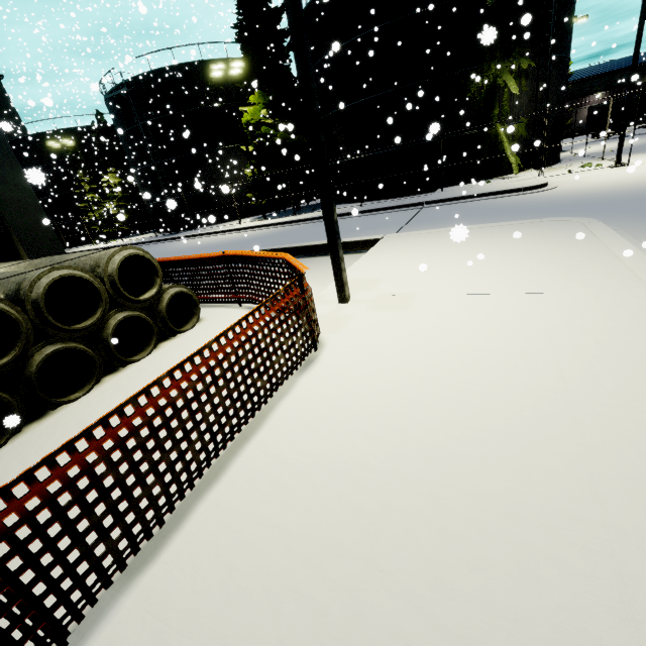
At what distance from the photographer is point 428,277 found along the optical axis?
628cm

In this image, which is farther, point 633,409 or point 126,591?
point 633,409

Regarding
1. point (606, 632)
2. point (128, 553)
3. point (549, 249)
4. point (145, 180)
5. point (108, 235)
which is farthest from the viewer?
point (108, 235)

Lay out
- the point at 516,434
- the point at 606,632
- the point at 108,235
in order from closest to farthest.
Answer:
1. the point at 606,632
2. the point at 516,434
3. the point at 108,235

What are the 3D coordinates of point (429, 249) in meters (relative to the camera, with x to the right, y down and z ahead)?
(2.66, -1.83, 8.08)

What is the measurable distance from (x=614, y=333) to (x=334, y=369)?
10.2 feet

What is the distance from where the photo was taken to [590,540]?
1846 millimetres

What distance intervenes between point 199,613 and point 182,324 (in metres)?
5.65

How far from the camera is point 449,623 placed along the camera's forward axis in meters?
1.64

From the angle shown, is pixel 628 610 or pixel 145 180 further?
pixel 145 180

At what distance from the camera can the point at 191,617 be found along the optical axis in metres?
1.87

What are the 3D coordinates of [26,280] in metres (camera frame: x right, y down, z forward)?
(-4.09, -0.59, 4.46)

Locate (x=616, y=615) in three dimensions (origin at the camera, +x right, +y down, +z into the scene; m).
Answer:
(1.41, 1.41, 1.55)

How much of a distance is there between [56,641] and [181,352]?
4.12 m

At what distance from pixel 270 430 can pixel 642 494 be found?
278cm

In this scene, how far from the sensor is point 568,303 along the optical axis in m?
4.34

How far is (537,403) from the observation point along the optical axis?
2838 millimetres

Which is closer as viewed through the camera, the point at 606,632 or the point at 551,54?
the point at 606,632

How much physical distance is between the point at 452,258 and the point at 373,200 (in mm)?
17325

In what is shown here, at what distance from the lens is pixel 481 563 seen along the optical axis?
72.8 inches

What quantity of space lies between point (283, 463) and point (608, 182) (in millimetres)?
17386

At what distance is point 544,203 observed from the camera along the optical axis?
11812 mm

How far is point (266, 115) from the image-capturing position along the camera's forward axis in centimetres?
2314
